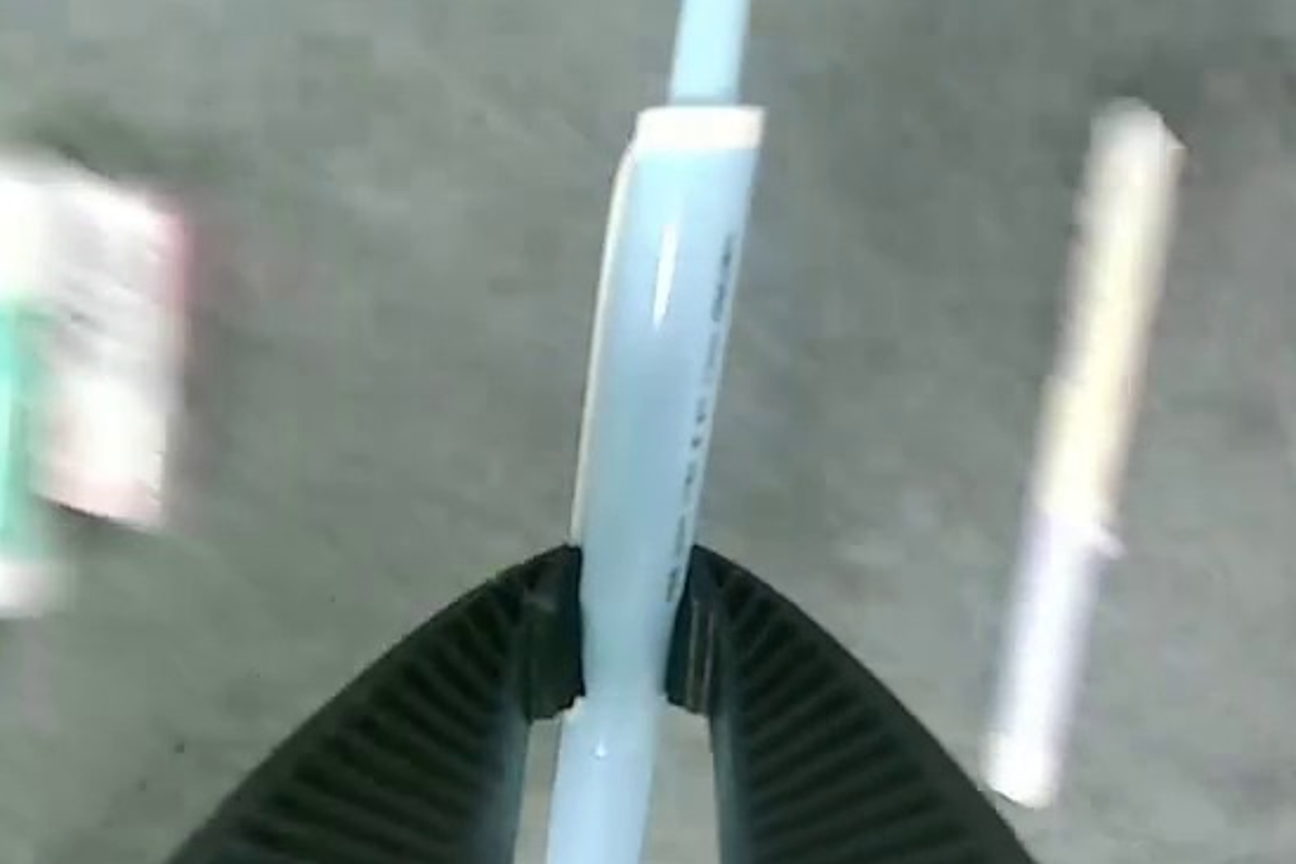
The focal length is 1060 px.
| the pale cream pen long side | 14.9 cm |
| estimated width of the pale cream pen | 1.8 cm |
